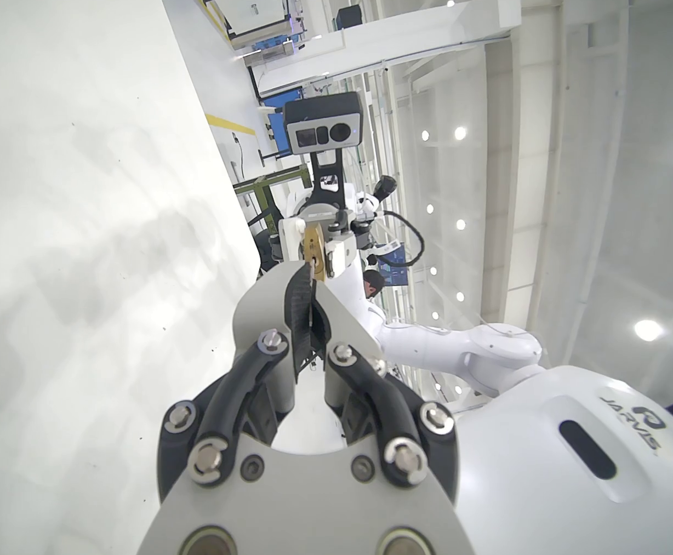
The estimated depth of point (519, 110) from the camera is 298.1 centimeters.
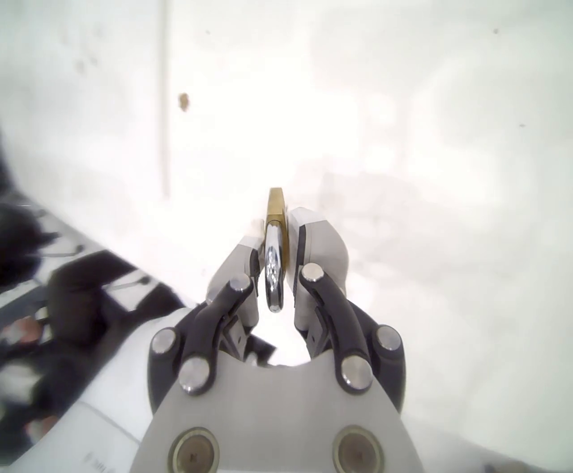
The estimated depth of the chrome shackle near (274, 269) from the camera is 9.3 centimeters.
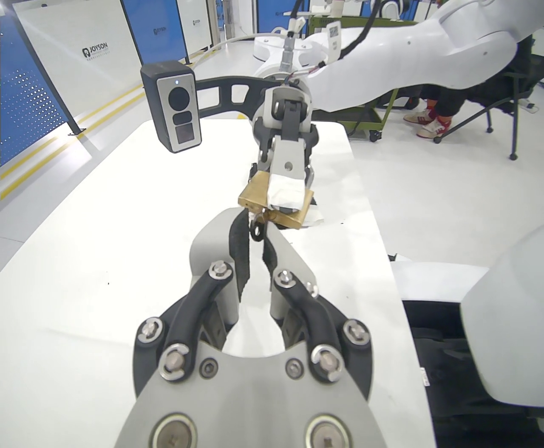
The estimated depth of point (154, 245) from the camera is 31.4 centimeters.
